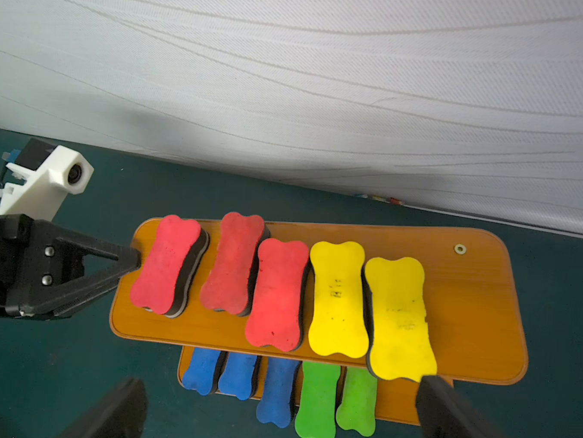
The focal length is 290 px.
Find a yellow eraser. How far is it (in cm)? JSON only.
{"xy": [338, 334], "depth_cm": 17.8}
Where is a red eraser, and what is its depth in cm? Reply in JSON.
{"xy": [272, 327], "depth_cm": 19.0}
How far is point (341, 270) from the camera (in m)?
0.19
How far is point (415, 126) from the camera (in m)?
0.30
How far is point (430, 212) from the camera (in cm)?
38.4
